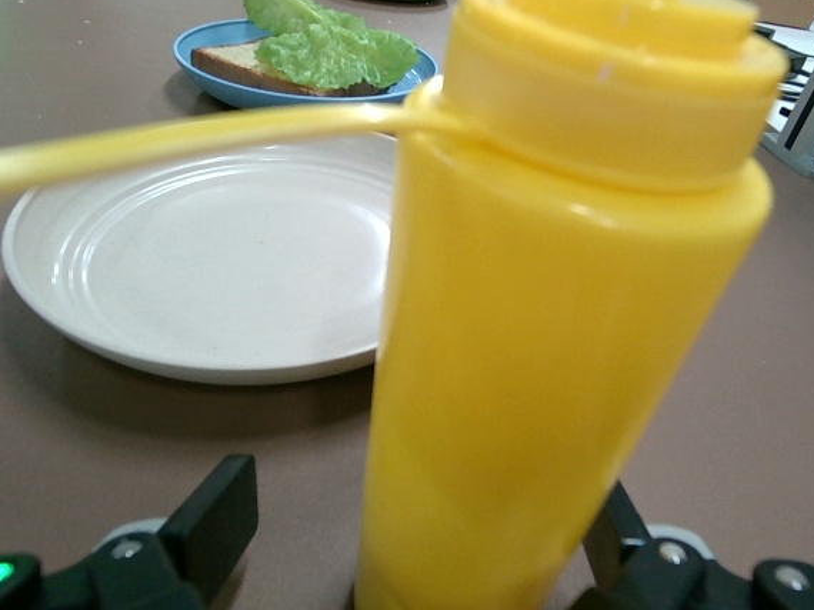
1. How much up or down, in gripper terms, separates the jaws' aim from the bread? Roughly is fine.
up: 7 in
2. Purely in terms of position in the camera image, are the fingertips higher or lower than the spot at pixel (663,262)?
lower
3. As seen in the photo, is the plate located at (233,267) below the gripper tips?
no
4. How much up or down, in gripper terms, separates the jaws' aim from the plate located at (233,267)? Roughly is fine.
up: 2 in
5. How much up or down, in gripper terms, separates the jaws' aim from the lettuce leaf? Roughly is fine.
up: 8 in
